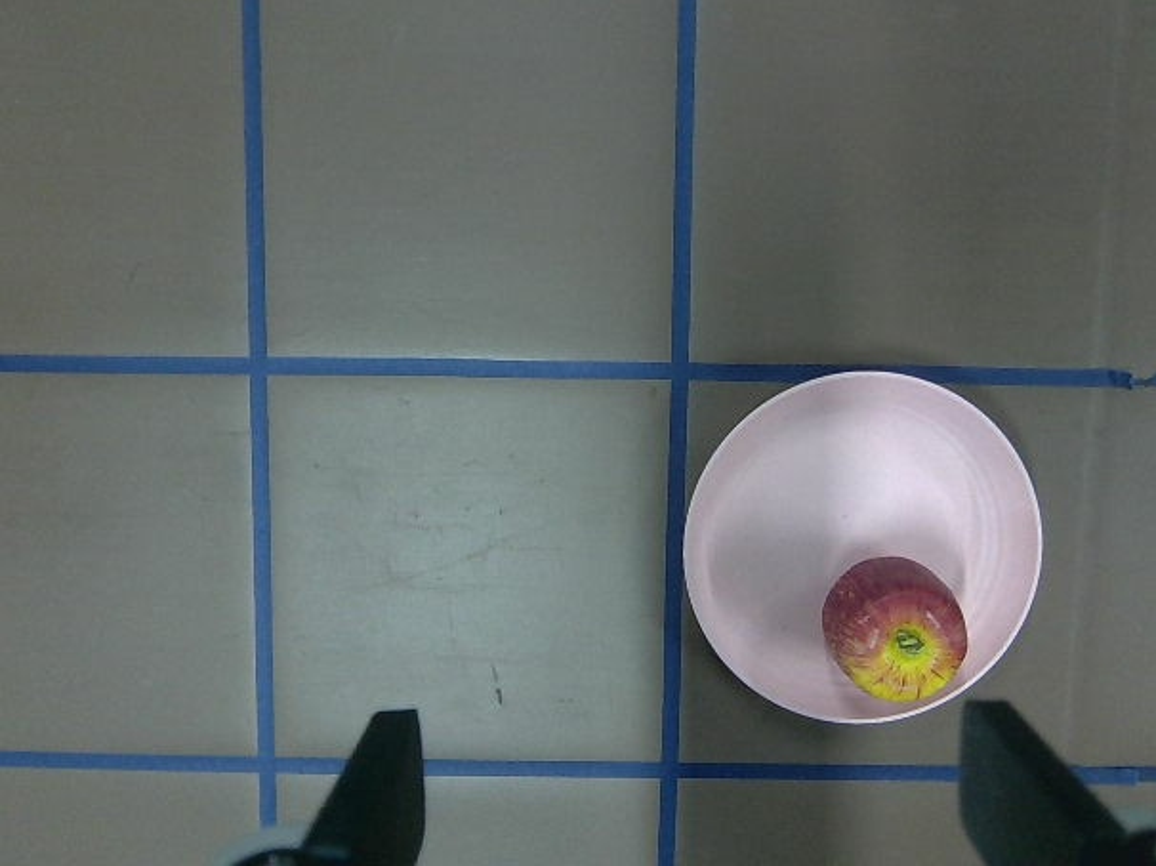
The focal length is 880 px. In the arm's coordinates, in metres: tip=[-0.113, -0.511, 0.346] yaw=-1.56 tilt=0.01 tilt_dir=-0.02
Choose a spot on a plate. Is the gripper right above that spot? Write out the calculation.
Plate: pixel (867, 464)
Spot straight below the gripper: (637, 453)
Gap right in the picture ~ 0.132 m
Gap up in the picture ~ -0.007 m
Picture right, in the arm's axes = (cos(yaw), sin(yaw)) = (cos(-1.56), sin(-1.56)) = (0.011, -1.000)
Picture up, in the arm's axes = (-sin(yaw), cos(yaw)) = (1.000, 0.011)
Move = gap right * picture right + gap up * picture up = 0.132 * (0.011, -1.000) + (-0.007) * (1.000, 0.011) = (-0.006, -0.132) m
Target = tip + move = (-0.113, -0.511) + (-0.006, -0.132) = (-0.119, -0.643) m
Distance to move = sqrt((-0.006)**2 + (-0.132)**2) = 0.132 m
Lined up (within 0.02 m)? 0.132 >= 0.02, so no
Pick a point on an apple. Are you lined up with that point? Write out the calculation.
Apple: pixel (891, 618)
Spot straight below the gripper: (637, 453)
Gap right in the picture ~ 0.126 m
Gap up in the picture ~ -0.076 m
Picture right, in the arm's axes = (cos(yaw), sin(yaw)) = (cos(-1.56), sin(-1.56)) = (0.011, -1.000)
Picture up, in the arm's axes = (-sin(yaw), cos(yaw)) = (1.000, 0.011)
Move = gap right * picture right + gap up * picture up = 0.126 * (0.011, -1.000) + (-0.076) * (1.000, 0.011) = (-0.075, -0.127) m
Target = tip + move = (-0.113, -0.511) + (-0.075, -0.127) = (-0.188, -0.638) m
Distance to move = sqrt((-0.075)**2 + (-0.127)**2) = 0.147 m
Lined up (within 0.02 m)? 0.147 >= 0.02, so no
